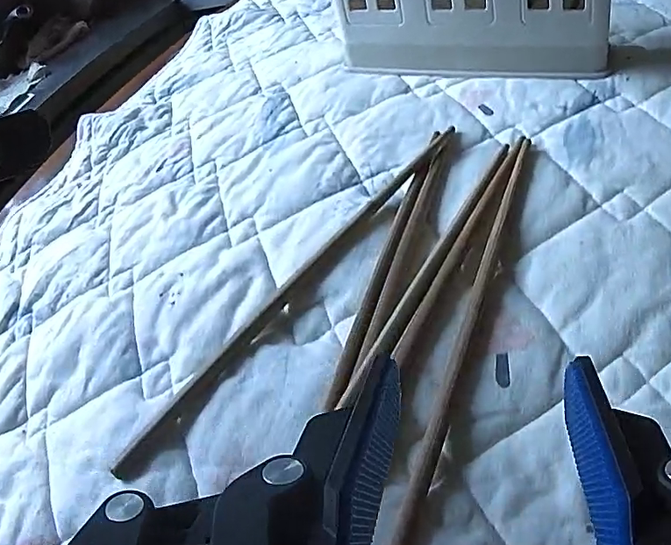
camera depth of pixel (x=46, y=163): 17.8 inches
estimated depth of pixel (x=476, y=248): 9.1 inches
pixel (x=238, y=433) range from camera: 8.0 inches
estimated depth of pixel (x=260, y=325): 9.2 inches
range to pixel (x=356, y=477): 3.3 inches
